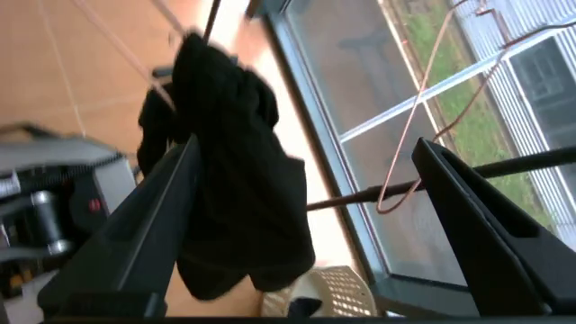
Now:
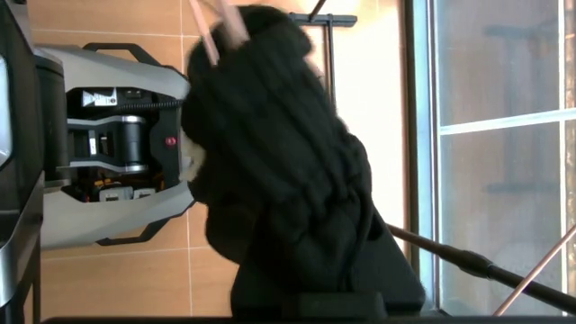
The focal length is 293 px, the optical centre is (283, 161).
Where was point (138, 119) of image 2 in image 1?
[49, 197]
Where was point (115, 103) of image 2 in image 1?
[18, 189]
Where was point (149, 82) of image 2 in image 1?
[55, 154]
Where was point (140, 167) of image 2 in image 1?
[65, 245]
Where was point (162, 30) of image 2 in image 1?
[51, 106]
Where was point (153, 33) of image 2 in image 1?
[41, 112]
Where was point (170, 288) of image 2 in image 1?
out of view
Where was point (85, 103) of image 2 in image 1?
out of view
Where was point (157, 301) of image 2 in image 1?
out of view
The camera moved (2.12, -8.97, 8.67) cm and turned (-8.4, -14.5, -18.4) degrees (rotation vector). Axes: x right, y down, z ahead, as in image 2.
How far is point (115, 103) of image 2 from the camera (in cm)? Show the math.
Same point in image 1: (18, 189)
Lens distortion: small
Without the rotation = (18, 189) rotated by (8.4, 14.5, 18.4) degrees = (136, 84)
Parallax in x = 136 - 115 = 21 px
Pixels from centre = 136 - 283 = -147 px
Depth = (focal length · move right - pixels from centre · move ahead) / parallax = (293 · 2.12 - (-147) · 8.67) / 21 = (621.16 - (-1274.49)) / 21 = 1895.65 / 21 = 90.3 cm
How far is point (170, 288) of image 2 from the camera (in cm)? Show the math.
Same point in image 1: out of view, so can't triangulate
Depth by eye ≈ 124.5 cm
